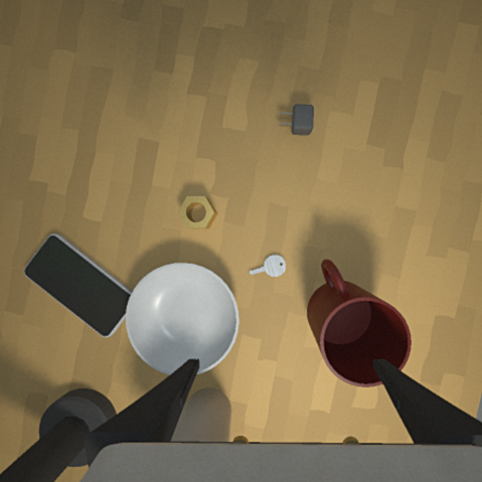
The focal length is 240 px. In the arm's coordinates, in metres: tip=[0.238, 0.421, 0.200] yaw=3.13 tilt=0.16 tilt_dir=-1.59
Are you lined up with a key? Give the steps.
Key: pixel (272, 266)
Where the gripper would land: (277, 289)
Gap right in the image ≈ -0.006 m
Gap up in the image ≈ 0.030 m
Image right, in the arm's axes = (cos(yaw), sin(yaw)) = (cos(3.13), sin(3.13)) = (-1.000, 0.012)
Image up, in the arm's axes = (-sin(yaw), cos(yaw)) = (-0.012, -1.000)
Move = gap right × image right + gap up × image up = -0.006 × (-1.000, 0.012) + 0.030 × (-0.012, -1.000) = (0.006, -0.030) m
New position = tip + move = (0.238, 0.421) + (0.006, -0.030) = (0.244, 0.391) m
Distance to move = √(0.006² + (-0.030)²) = 0.031 m
Lined up (within 0.02 m)? 0.031 ≥ 0.02, so no
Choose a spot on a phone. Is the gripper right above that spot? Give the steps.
Phone: pixel (79, 284)
Where the gripper would land: (277, 289)
Gap right in the image ≈ -0.253 m
Gap up in the image ≈ 0.008 m
Image right, in the arm's axes = (cos(yaw), sin(yaw)) = (cos(3.13), sin(3.13)) = (-1.000, 0.012)
Image up, in the arm's axes = (-sin(yaw), cos(yaw)) = (-0.012, -1.000)
Move = gap right × image right + gap up × image up = -0.253 × (-1.000, 0.012) + 0.008 × (-0.012, -1.000) = (0.253, -0.011) m
New position = tip + move = (0.238, 0.421) + (0.253, -0.011) = (0.491, 0.410) m
Distance to move = √(0.253² + (-0.011)²) = 0.253 m
Lined up (within 0.02 m)? 0.253 ≥ 0.02, so no
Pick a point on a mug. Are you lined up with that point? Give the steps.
Mug: pixel (355, 329)
Where the gripper would land: (277, 289)
Gap right in the image ≈ 0.100 m
Gap up in the image ≈ -0.051 m
Image right, in the arm's axes = (cos(yaw), sin(yaw)) = (cos(3.13), sin(3.13)) = (-1.000, 0.012)
Image up, in the arm's axes = (-sin(yaw), cos(yaw)) = (-0.012, -1.000)
Move = gap right × image right + gap up × image up = 0.100 × (-1.000, 0.012) + (-0.051) × (-0.012, -1.000) = (-0.099, 0.052) m
New position = tip + move = (0.238, 0.421) + (-0.099, 0.052) = (0.139, 0.473) m
Distance to move = √((-0.099)² + 0.052²) = 0.112 m
Lined up (within 0.02 m)? 0.112 ≥ 0.02, so no
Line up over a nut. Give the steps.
Nut: pixel (189, 207)
Where the gripper would land: (277, 289)
Gap right in the image ≈ -0.109 m
Gap up in the image ≈ 0.105 m
Image right, in the arm's axes = (cos(yaw), sin(yaw)) = (cos(3.13), sin(3.13)) = (-1.000, 0.012)
Image up, in the arm's axes = (-sin(yaw), cos(yaw)) = (-0.012, -1.000)
Move = gap right × image right + gap up × image up = -0.109 × (-1.000, 0.012) + 0.105 × (-0.012, -1.000) = (0.108, -0.106) m
New position = tip + move = (0.238, 0.421) + (0.108, -0.106) = (0.346, 0.315) m
Distance to move = √(0.108² + (-0.106)²) = 0.151 m
Lined up already (within 0.02 m)? 0.151 ≥ 0.02, so no
